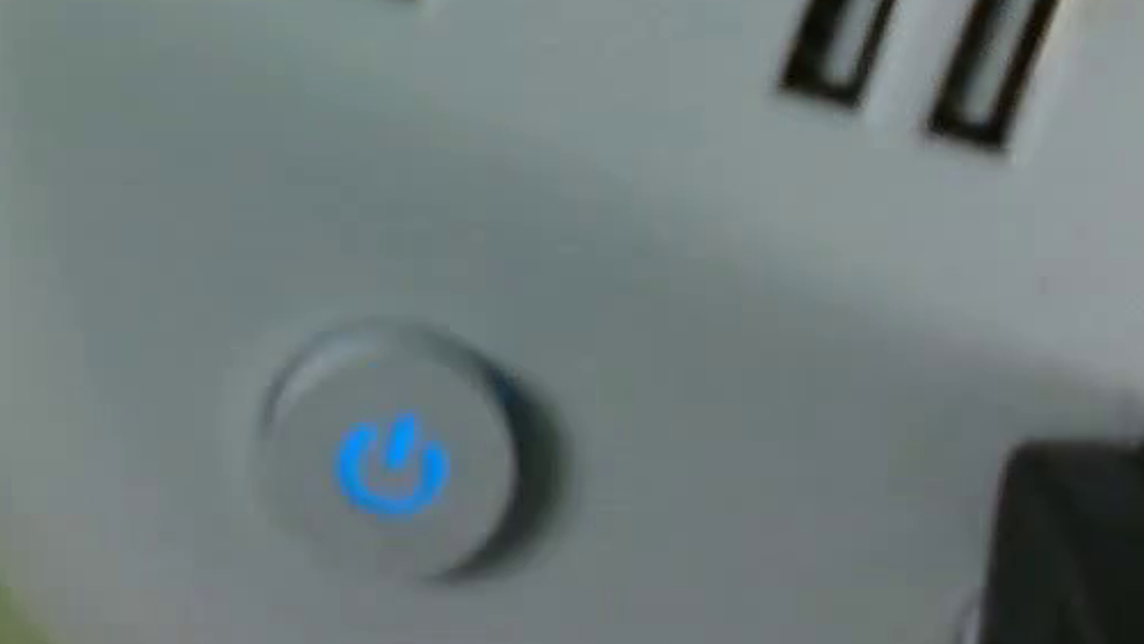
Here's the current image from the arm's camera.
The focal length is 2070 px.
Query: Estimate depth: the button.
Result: 0.116 m.
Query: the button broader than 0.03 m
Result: Nope.
